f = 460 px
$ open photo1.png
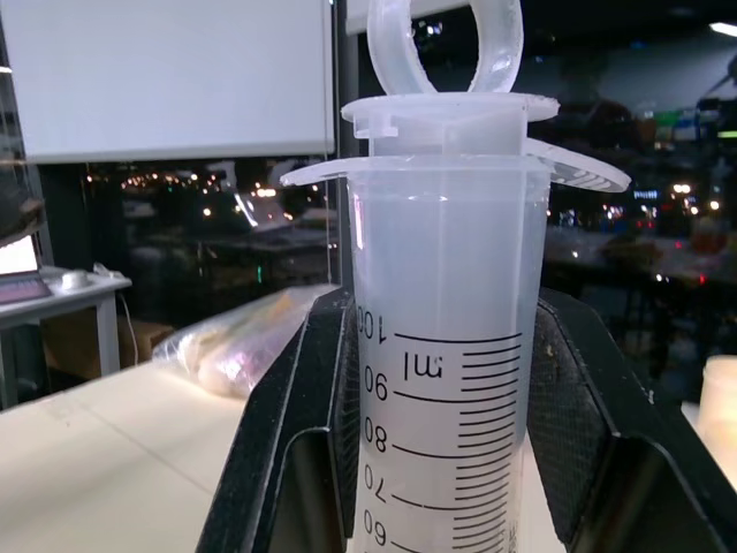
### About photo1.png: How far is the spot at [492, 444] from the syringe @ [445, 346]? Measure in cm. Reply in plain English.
Between the spot at [492, 444] and the syringe @ [445, 346], the distance is 2.0 centimetres.

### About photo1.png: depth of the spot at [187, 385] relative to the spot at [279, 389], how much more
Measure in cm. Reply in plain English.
The depth of the spot at [187, 385] minus the depth of the spot at [279, 389] comes out to 54.4 centimetres.

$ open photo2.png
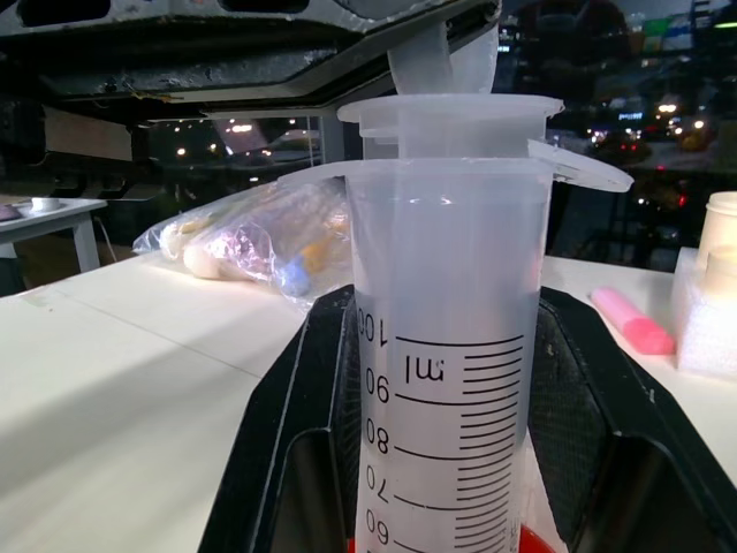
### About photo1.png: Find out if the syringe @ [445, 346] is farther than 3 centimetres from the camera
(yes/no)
yes

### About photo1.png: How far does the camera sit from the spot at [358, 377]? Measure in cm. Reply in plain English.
The z-distance from the camera to the spot at [358, 377] is 8.1 centimetres.

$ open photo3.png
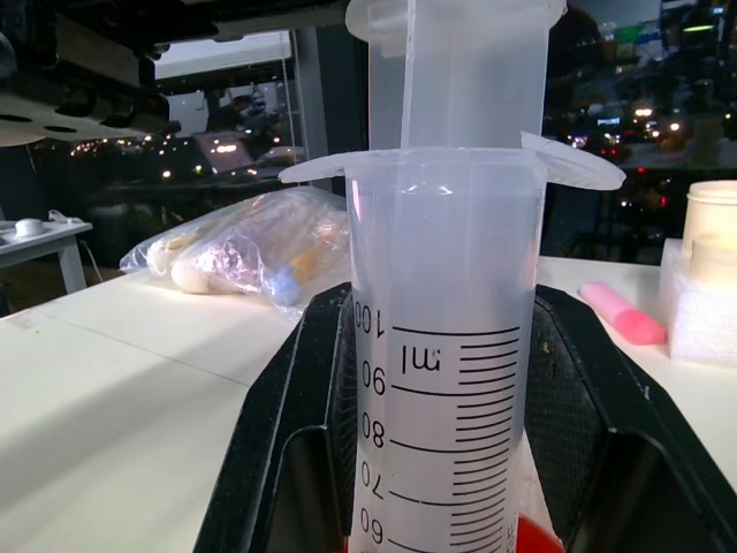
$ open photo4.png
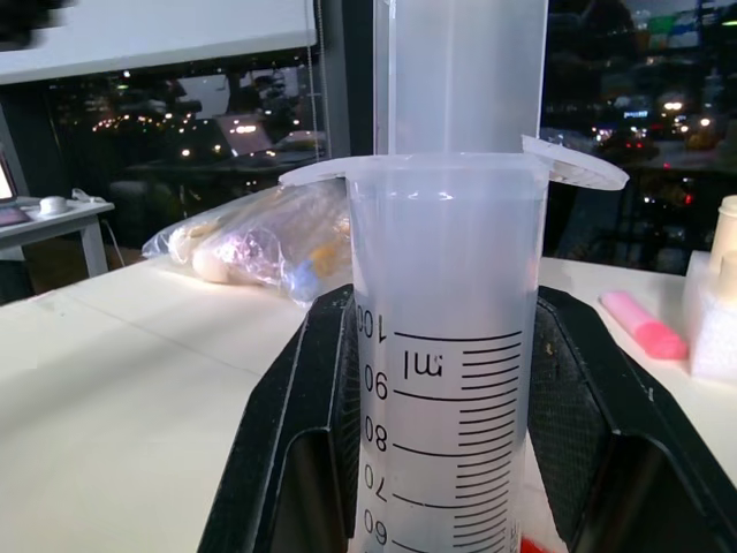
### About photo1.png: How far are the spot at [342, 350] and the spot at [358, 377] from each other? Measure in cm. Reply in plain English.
The segment joining the spot at [342, 350] and the spot at [358, 377] has a length of 1.1 centimetres.

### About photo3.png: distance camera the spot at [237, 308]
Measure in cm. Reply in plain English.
The spot at [237, 308] appears at a camera distance of 52.7 centimetres.

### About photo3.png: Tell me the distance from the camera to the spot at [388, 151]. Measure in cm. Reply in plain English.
Seen from the camera, the spot at [388, 151] lies at a depth of 7.5 centimetres.

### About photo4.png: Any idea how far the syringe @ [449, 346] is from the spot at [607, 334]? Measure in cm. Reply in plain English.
The Euclidean distance from the syringe @ [449, 346] to the spot at [607, 334] measures 2.4 centimetres.

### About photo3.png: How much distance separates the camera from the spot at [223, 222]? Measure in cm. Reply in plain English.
Looking through the camera, the spot at [223, 222] is about 51.4 centimetres away.

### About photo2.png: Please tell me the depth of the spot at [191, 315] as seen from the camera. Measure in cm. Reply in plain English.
The spot at [191, 315] appears at a camera distance of 49.3 centimetres.

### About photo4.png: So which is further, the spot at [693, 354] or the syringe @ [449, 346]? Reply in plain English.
Of the spot at [693, 354] and the syringe @ [449, 346], the more distant from the viewpoint is the spot at [693, 354].

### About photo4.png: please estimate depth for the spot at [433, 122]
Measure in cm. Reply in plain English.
The spot at [433, 122] is at a depth of 7.6 centimetres.

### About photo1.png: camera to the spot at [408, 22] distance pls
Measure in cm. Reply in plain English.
The distance between the camera and the spot at [408, 22] comes out to 7.1 centimetres.

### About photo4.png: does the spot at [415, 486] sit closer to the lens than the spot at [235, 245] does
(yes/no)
yes

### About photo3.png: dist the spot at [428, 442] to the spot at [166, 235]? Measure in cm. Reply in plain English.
The real-world distance between the spot at [428, 442] and the spot at [166, 235] is approximately 54.3 centimetres.

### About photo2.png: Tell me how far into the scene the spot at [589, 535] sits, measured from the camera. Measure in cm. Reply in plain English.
Looking through the camera, the spot at [589, 535] is about 6.2 centimetres away.

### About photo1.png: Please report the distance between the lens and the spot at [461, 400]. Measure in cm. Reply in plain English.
The depth of the spot at [461, 400] is 7.5 centimetres.

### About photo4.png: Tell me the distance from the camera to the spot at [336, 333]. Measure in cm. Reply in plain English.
The distance between the camera and the spot at [336, 333] comes out to 7.6 centimetres.

